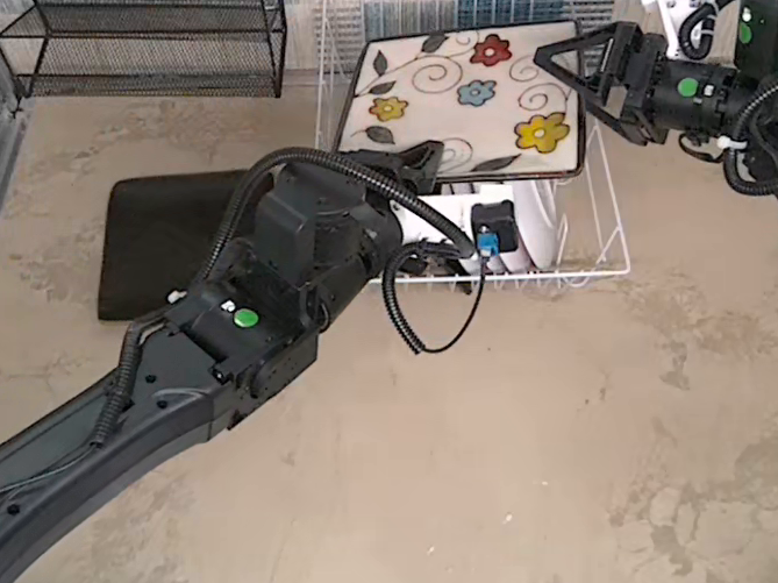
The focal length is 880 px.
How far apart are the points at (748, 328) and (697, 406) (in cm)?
11.7
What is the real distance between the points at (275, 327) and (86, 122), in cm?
75.2
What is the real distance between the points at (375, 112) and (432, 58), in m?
0.088
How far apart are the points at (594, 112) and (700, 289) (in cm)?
34.3
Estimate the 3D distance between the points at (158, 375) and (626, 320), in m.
0.623
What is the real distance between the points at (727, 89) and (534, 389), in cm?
40.6
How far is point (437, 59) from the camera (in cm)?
83.4
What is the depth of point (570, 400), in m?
0.933
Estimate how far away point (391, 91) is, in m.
0.819
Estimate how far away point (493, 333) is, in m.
0.991
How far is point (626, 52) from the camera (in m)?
0.687
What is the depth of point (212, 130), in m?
1.176
